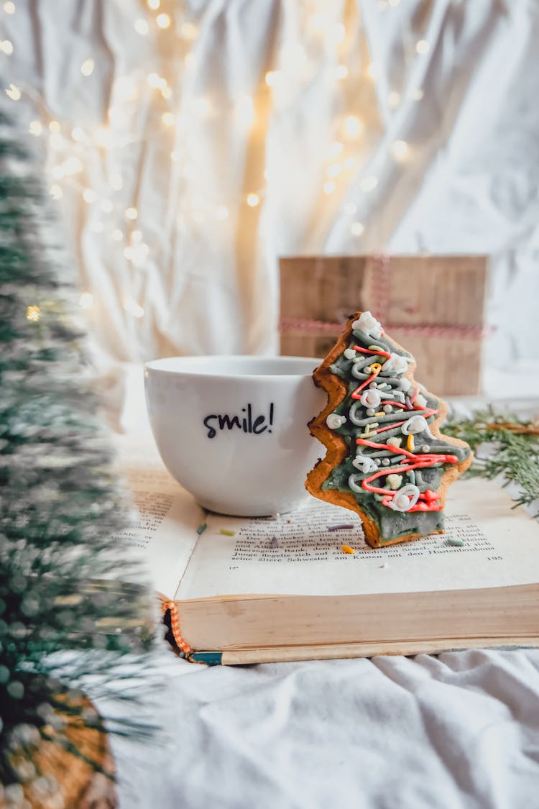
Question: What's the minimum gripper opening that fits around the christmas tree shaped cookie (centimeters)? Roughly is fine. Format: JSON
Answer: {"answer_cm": 7}

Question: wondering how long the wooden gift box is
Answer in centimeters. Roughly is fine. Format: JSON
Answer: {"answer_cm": 17}

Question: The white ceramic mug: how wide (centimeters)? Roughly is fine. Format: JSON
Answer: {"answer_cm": 10}

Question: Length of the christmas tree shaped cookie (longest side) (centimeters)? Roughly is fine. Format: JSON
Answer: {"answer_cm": 11}

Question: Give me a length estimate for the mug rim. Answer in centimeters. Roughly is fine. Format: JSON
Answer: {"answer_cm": 10}

